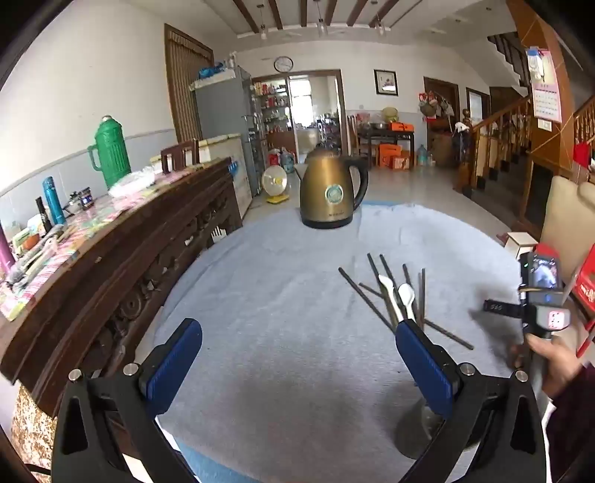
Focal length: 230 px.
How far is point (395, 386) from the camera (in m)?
0.24
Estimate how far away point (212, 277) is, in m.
0.50
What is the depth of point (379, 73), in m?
3.23
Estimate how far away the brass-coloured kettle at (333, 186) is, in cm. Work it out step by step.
Actual span ≈ 21.3 cm
Edge pixels: (329, 150), (338, 227)
Span in the image = √((338 − 329)² + (227 − 150)²) = 78 px
Depth = focal length × actual span ÷ span in the image = 230 × 21.3 ÷ 78 = 62.8 cm
